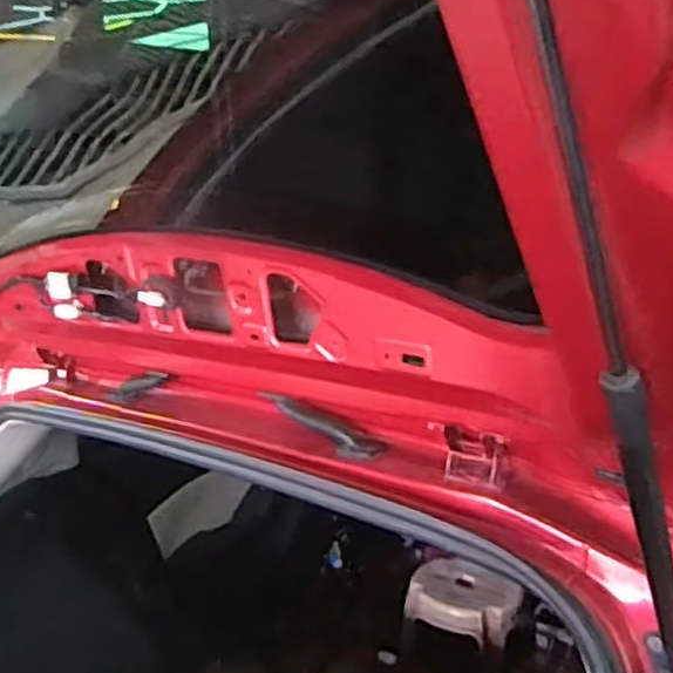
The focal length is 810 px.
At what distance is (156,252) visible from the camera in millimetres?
951

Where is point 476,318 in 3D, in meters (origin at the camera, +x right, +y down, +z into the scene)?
(0.114, -0.014, 0.695)

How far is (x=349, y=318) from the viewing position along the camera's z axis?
0.804 m

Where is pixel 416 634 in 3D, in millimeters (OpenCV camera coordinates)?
(223, 862, 2345)

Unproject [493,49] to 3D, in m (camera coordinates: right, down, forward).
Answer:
(0.066, -0.123, 0.366)

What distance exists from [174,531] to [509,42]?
1.809 metres

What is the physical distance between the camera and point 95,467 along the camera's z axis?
1779 mm

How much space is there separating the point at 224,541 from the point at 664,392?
1772 mm

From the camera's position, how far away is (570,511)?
762mm

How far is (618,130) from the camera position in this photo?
15.19 inches

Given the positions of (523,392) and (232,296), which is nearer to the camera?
(523,392)

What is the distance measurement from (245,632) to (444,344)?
66.97 inches

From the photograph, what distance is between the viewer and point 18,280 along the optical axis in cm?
114.0

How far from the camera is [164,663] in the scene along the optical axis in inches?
70.09

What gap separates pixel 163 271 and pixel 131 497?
109.0 cm

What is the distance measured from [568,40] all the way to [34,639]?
4.917 feet

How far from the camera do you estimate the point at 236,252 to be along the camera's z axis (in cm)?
86.7

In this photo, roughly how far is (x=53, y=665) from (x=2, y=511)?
340 millimetres

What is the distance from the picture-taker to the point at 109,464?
5.947ft
